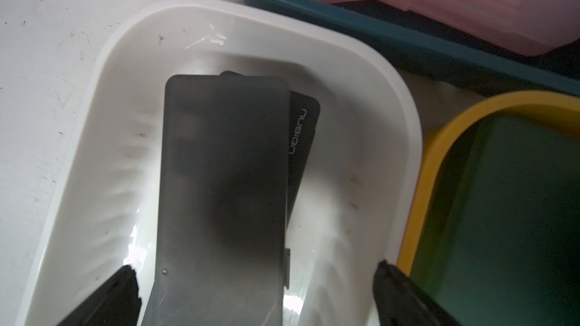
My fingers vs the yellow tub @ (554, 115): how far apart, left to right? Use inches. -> 5.4 in right.
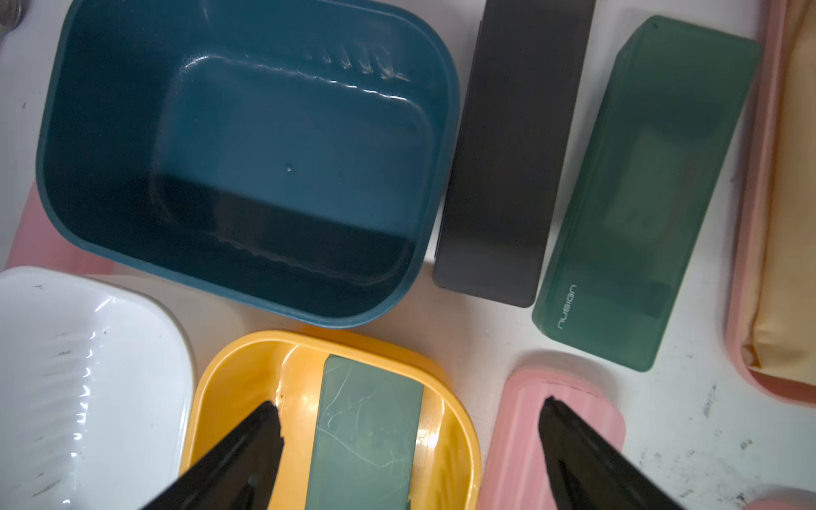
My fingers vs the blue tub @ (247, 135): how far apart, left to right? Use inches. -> 5.1 in left.
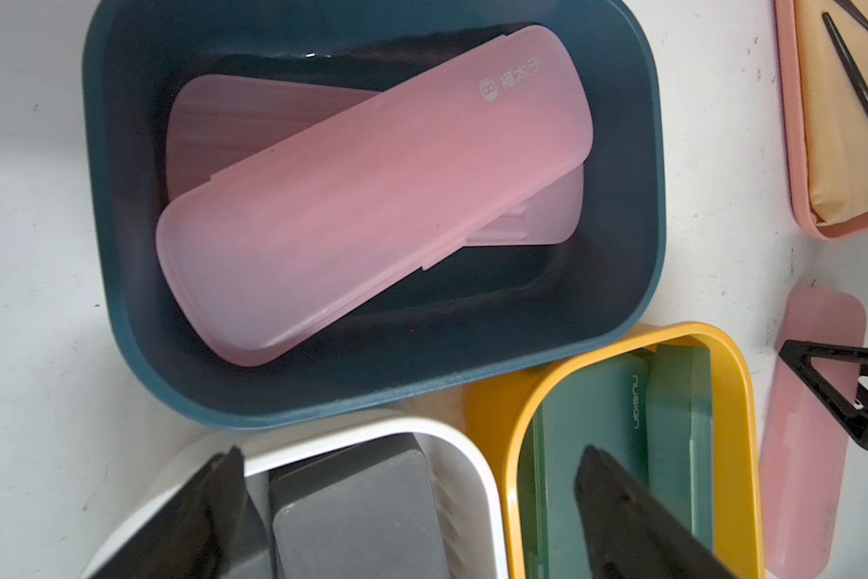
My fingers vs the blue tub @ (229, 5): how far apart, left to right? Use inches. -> 2.9 in left.
